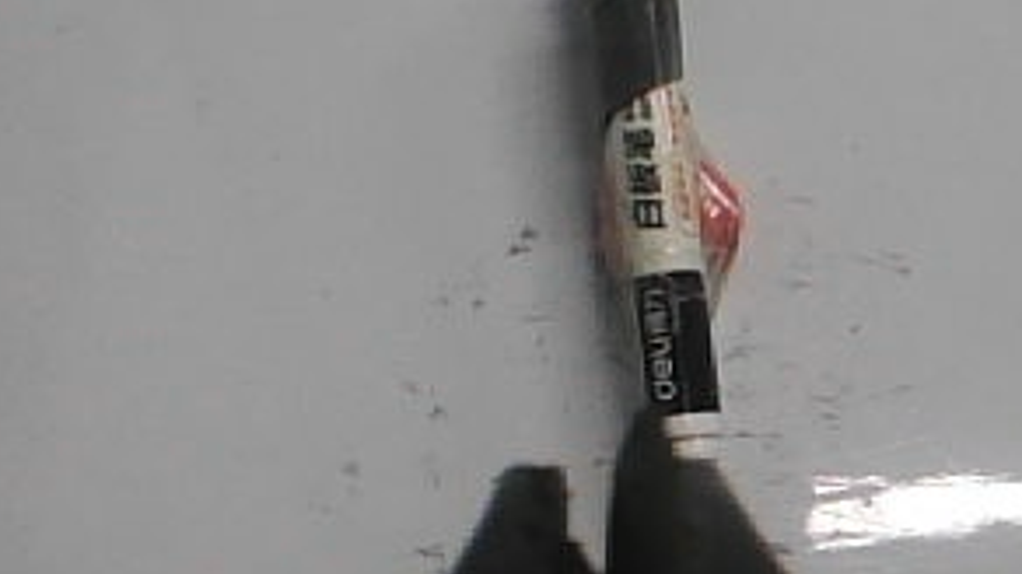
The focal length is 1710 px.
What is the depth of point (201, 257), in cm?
35.6
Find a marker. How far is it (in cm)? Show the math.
Location: (659, 187)
Endpoints: (603, 182), (710, 170)
Size in the image = √((710 - 603)² + (182 - 170)²) = 108 px
True size ≈ 2.2 cm
Distance from the camera = focal length · true size / size in the image = 1710 · 2.2 / 108 = 34.8 cm
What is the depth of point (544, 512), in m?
0.113
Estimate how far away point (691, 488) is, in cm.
11.0
